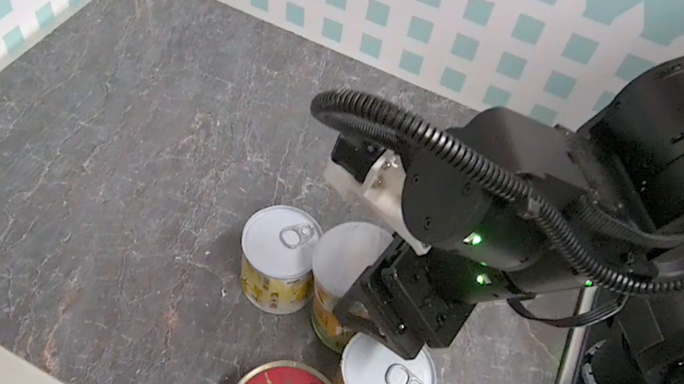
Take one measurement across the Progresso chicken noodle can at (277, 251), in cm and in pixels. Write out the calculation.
Actual span ≈ 9.3 cm
Edges: (268, 311), (285, 206)
Apparent span = √((285 - 268)² + (311 - 206)²) = 106 px
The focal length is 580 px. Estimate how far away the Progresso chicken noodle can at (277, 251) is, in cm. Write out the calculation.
Depth = focal length · actual span / apparent span = 580 · 9.3 / 106 = 50.9 cm
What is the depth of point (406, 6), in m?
0.73
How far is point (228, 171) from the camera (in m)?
0.65
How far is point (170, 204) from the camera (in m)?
0.62
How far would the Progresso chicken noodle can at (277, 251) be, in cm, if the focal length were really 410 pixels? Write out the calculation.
Depth = focal length · actual span / apparent span = 410 · 9.3 / 106 = 36.0 cm
